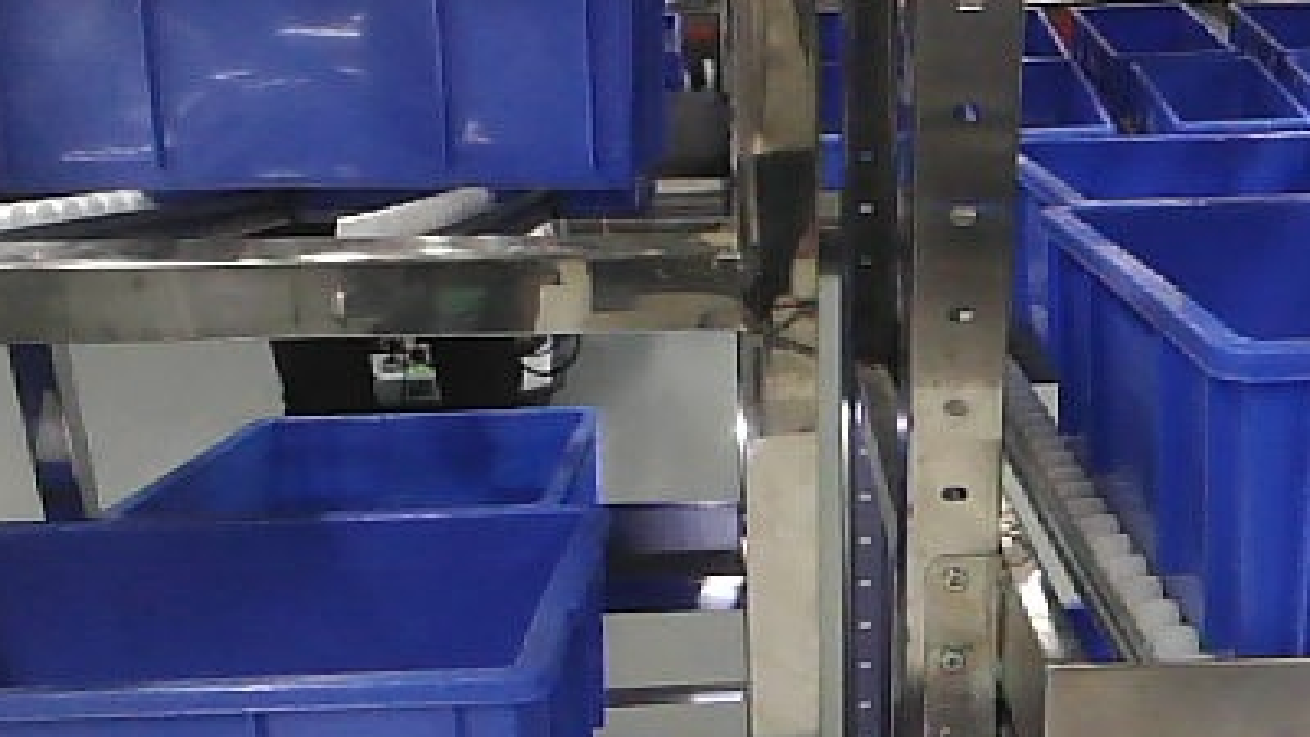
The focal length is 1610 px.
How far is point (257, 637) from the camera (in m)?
1.162
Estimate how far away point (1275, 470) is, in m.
0.718
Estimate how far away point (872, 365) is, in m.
1.506
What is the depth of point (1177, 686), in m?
0.736
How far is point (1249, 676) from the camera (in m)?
0.739
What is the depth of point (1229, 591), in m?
0.750
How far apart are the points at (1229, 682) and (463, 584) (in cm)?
61.5
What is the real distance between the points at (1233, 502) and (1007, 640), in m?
0.171
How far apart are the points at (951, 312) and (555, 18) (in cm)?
47.7
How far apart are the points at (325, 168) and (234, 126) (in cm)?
6.8
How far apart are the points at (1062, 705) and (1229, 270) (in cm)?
50.9
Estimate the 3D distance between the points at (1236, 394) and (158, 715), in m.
0.563
